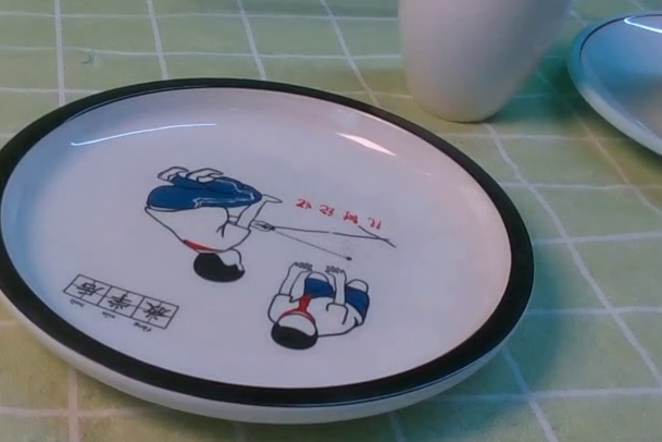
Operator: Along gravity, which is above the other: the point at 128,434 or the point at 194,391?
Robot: point at 194,391
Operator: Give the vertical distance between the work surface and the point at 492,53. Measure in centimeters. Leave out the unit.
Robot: 4
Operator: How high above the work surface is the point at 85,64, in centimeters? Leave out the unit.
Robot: 0
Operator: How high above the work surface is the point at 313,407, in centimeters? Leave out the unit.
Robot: 2
